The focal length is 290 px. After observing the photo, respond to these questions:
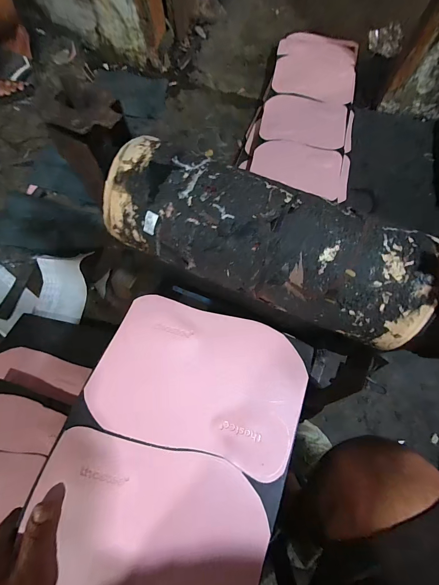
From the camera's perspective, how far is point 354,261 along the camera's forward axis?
26.4 centimetres

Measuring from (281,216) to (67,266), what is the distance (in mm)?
665

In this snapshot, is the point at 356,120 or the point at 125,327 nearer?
the point at 125,327

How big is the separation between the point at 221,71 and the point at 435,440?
1.27 metres

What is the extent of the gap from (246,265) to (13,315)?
738mm

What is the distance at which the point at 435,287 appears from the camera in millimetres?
255

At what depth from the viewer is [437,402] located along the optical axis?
0.68 m

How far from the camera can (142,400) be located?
1.172 feet

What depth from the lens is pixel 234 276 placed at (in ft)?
1.00

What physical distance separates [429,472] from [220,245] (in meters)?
0.29

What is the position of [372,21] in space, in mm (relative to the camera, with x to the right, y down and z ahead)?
(536, -948, 1009)

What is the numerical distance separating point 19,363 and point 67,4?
3.453ft

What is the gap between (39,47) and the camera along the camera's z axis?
2.979ft

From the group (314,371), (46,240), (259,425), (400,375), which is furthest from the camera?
(46,240)

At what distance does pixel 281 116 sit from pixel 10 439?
1.09 m

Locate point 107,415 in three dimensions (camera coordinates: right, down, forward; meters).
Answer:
(-0.131, 0.143, 0.337)

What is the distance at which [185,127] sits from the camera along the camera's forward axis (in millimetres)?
942

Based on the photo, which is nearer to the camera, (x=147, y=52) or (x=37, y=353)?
(x=37, y=353)

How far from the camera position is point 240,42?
1050 millimetres

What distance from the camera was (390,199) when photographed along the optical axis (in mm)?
921

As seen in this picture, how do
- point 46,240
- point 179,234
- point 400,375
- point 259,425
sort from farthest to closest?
point 46,240 → point 400,375 → point 259,425 → point 179,234

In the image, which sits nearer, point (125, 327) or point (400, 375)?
point (125, 327)

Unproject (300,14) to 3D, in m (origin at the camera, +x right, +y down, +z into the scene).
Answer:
(0.302, -1.033, 1.073)
